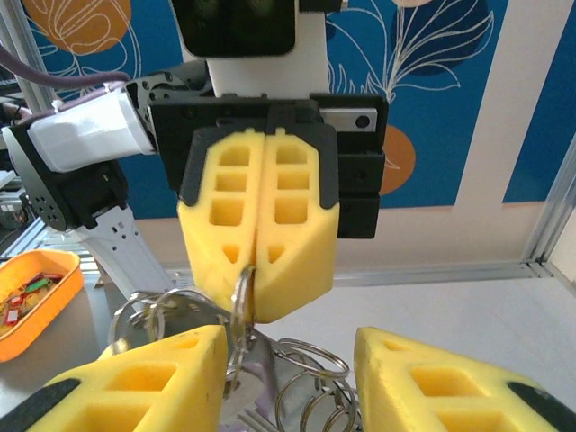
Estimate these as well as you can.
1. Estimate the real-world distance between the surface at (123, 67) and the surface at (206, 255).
24.4 in
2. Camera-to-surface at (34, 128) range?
13.7 in
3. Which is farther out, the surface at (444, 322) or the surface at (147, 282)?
the surface at (444, 322)
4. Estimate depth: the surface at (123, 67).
23.6 in
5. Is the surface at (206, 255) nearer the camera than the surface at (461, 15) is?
yes
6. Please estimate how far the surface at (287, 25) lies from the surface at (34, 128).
13.2 in
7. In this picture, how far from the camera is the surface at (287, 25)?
4.8 in
